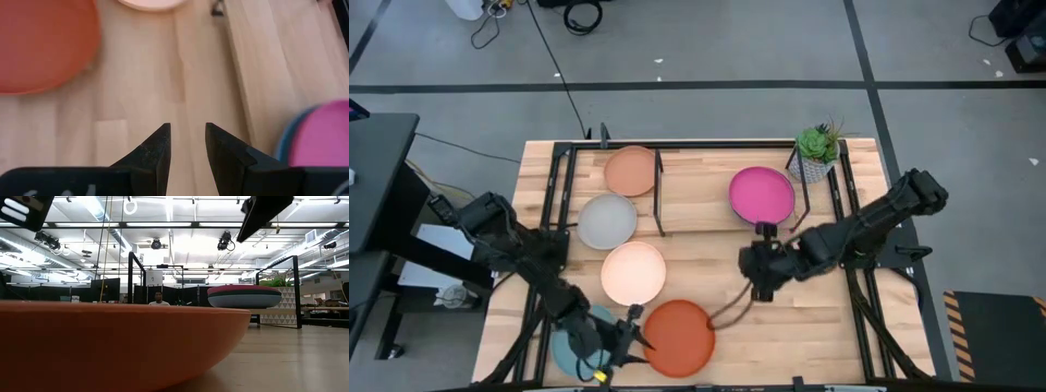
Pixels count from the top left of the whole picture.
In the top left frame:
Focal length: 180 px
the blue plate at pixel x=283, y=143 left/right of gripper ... Right.
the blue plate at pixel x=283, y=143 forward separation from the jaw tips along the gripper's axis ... 84mm.
